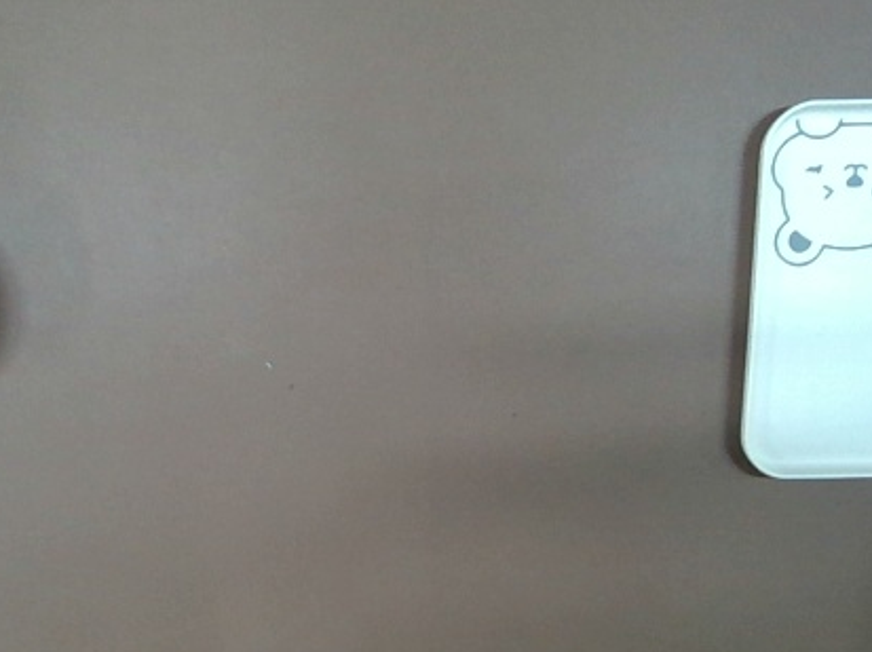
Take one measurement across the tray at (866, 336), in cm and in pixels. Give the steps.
True size ~ 26.6 cm
Edges: (863, 102), (863, 475)
Apparent size = 475 - 102 = 373 px
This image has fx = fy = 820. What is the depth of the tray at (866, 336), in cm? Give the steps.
Depth = focal length * true size / apparent size = 820 * 26.6 / 373 = 58.5 cm
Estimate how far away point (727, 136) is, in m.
0.570
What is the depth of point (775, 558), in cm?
61.9
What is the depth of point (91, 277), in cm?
59.6
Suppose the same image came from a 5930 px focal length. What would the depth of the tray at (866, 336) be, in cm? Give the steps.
Depth = focal length * true size / apparent size = 5930 * 26.6 / 373 = 422.9 cm
